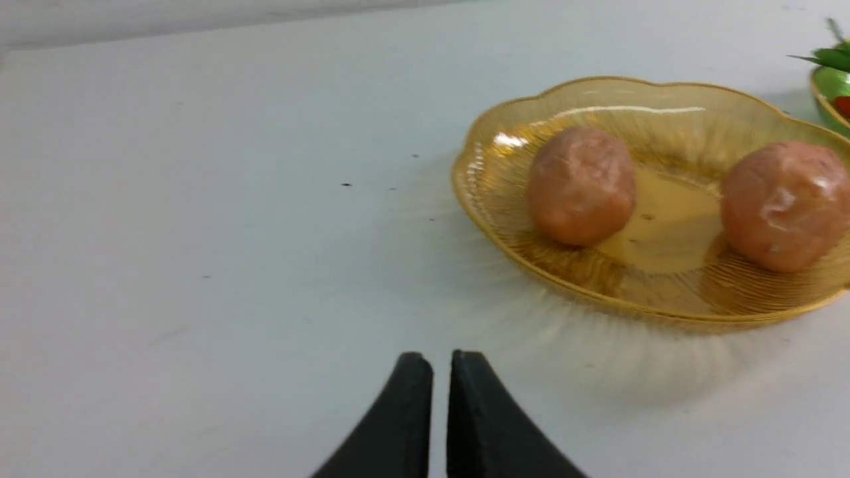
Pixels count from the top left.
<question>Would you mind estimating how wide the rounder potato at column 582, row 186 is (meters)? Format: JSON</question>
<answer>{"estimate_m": 0.063}</answer>
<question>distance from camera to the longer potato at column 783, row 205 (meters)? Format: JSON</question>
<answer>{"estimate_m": 0.315}</answer>
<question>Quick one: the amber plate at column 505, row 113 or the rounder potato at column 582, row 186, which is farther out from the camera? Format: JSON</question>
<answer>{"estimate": "amber plate"}</answer>
